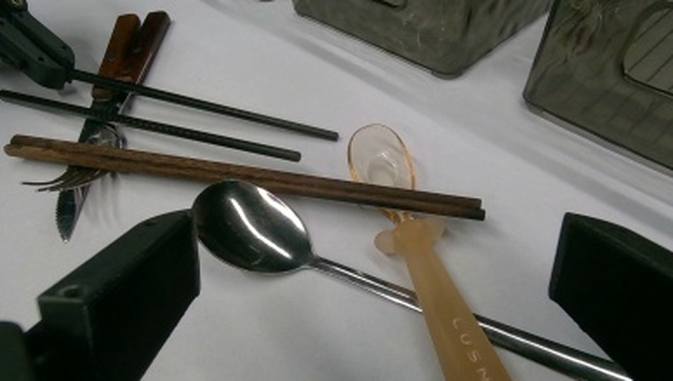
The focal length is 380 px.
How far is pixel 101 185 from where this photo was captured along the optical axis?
19.3cm

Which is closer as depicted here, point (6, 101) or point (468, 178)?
point (468, 178)

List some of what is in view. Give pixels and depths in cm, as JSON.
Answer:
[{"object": "translucent amber spoon", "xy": [419, 254], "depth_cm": 13.5}, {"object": "metal spoon", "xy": [247, 223], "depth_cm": 14.8}]

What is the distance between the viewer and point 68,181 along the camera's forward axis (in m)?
0.191

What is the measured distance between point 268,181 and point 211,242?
36mm

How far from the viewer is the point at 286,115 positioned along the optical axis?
21.1 cm

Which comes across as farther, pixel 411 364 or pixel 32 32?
pixel 32 32

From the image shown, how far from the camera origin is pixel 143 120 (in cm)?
21.6

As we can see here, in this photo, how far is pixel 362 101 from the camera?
0.211 m

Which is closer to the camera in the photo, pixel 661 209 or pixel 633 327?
pixel 633 327

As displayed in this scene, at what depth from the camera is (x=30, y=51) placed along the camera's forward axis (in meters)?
0.226

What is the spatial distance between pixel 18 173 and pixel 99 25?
0.571ft

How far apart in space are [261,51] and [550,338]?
0.762ft

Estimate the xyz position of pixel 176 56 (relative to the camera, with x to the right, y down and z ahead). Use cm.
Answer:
(-11.4, -9.6, 27.0)

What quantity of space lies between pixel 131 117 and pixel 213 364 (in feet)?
0.514

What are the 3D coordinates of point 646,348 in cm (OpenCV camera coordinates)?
(5.7, 2.9, 6.9)

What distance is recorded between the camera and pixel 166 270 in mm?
70

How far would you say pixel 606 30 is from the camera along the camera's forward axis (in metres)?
0.146
